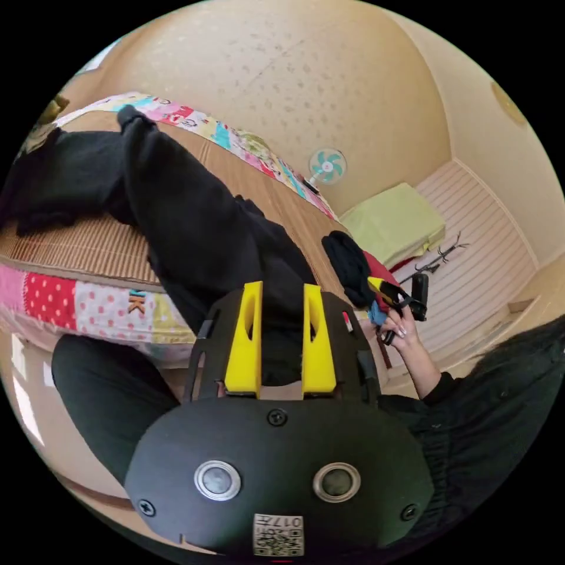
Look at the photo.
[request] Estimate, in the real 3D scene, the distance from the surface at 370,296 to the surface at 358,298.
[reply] 6.0 cm
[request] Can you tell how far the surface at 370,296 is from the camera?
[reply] 64.1 cm
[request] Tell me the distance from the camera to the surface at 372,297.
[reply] 64.6 cm
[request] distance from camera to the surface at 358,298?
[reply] 63.8 cm
